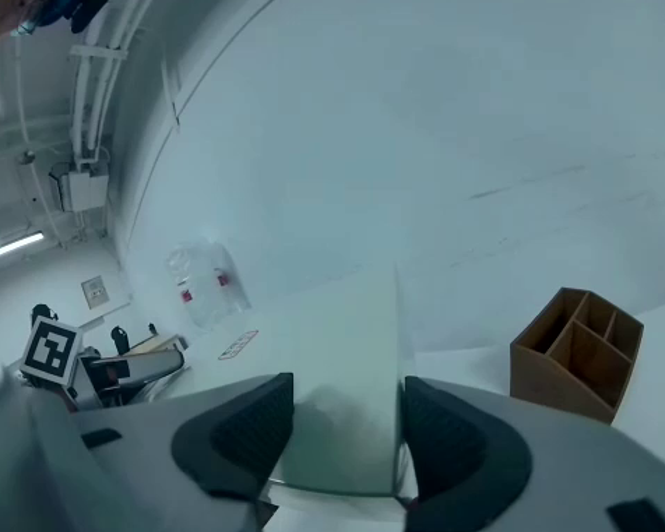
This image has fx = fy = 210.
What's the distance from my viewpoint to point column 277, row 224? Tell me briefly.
Depth: 32.8 inches.
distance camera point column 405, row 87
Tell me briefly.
Estimated at 18.0 inches.
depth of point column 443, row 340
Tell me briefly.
Somewhere near 24.5 inches.
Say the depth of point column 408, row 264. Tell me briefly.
24.3 inches, roughly.
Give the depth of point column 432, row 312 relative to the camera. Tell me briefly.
It's about 24.3 inches away.
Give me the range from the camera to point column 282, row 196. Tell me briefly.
30.7 inches.
